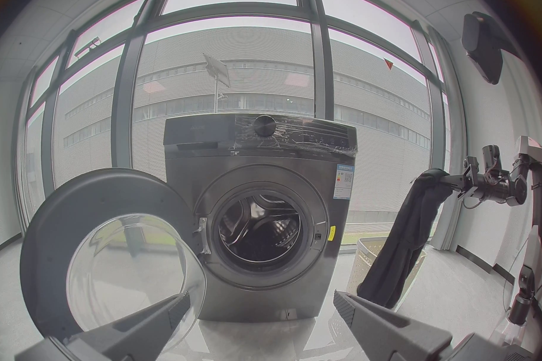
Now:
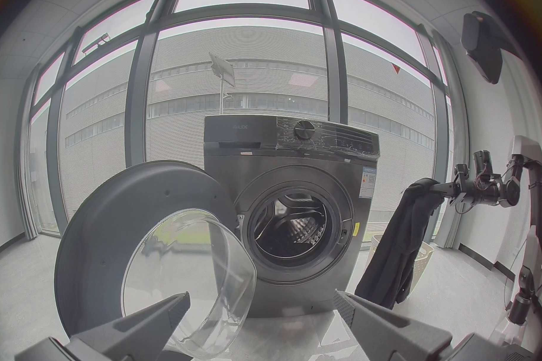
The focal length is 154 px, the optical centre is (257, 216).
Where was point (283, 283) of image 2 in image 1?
[254, 289]
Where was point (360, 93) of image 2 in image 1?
[348, 90]
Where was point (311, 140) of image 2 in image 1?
[273, 137]
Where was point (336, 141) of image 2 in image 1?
[303, 136]
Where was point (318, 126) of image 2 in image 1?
[282, 121]
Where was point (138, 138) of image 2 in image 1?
[124, 141]
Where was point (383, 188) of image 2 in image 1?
[375, 188]
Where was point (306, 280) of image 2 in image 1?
[279, 286]
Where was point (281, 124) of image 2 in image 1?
[240, 121]
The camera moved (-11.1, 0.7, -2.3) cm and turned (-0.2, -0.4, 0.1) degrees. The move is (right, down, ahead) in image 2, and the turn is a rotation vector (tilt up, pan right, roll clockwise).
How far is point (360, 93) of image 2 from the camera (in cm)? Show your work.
Same point in image 1: (348, 90)
Lens distortion: too large to triangulate
Estimated depth ~ 86.3 cm
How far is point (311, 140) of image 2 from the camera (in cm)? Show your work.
Same point in image 1: (273, 137)
Lens distortion: too large to triangulate
Estimated depth ~ 41.5 cm
